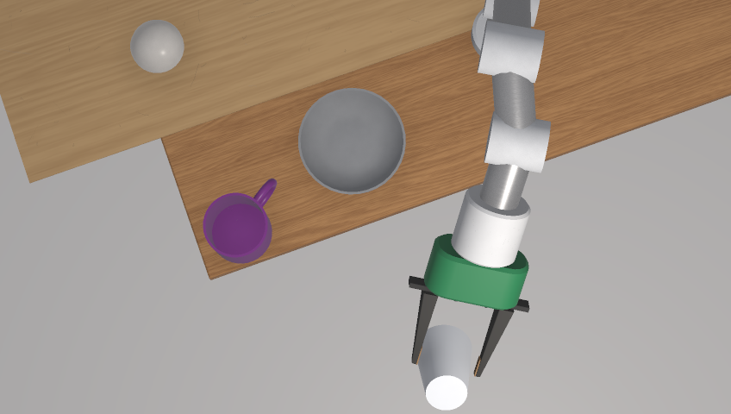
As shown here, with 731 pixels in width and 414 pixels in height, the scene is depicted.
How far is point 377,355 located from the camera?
261.5 centimetres

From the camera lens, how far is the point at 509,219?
168.7 centimetres

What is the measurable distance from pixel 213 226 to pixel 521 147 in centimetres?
51.8

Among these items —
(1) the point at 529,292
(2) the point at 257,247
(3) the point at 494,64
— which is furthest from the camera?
(1) the point at 529,292

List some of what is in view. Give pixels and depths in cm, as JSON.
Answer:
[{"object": "cup", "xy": [446, 366], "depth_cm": 177.8}, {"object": "bowl", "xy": [352, 141], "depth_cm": 204.1}]

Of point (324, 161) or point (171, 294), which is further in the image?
point (171, 294)

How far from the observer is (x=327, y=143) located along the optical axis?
6.695 ft

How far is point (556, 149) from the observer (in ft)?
6.703

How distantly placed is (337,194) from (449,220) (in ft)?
2.065

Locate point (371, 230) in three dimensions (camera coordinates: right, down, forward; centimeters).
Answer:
(0.9, 3.9, 263.9)

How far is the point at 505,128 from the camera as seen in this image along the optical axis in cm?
165.8

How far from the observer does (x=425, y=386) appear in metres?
1.780

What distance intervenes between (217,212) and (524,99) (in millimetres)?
513

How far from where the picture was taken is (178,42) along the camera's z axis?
6.582ft

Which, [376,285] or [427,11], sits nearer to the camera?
[427,11]

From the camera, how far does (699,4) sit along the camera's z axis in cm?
206.5

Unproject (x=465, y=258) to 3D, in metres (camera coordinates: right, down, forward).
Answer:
(0.106, 0.054, 1.715)

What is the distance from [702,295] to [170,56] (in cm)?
105.9
